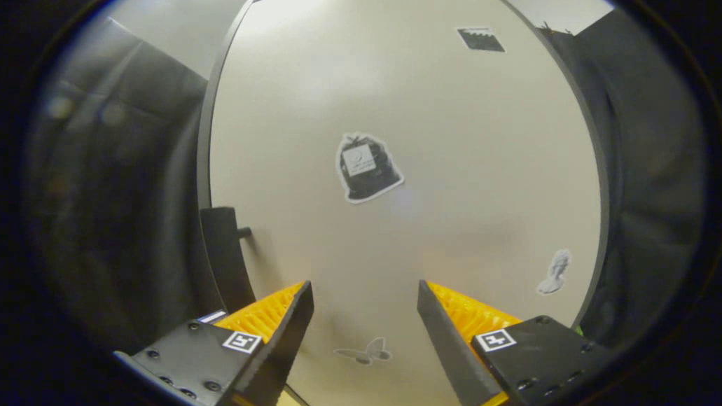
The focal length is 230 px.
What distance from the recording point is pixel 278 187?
0.581 feet

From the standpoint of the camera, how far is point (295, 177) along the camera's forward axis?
17.5 cm

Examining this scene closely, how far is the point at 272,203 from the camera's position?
7.00 inches

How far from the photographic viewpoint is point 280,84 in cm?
18.2

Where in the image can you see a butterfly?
(365, 353)

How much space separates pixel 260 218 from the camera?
180mm

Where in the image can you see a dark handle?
(225, 255)

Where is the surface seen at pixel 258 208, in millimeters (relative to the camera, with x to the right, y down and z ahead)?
(-87, 6, 180)

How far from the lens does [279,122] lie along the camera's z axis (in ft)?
0.59

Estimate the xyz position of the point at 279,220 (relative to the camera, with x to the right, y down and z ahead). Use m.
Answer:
(-0.066, 0.016, 0.176)

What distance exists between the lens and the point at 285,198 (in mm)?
176

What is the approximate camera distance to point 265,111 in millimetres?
183

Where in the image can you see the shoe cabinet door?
(451, 142)
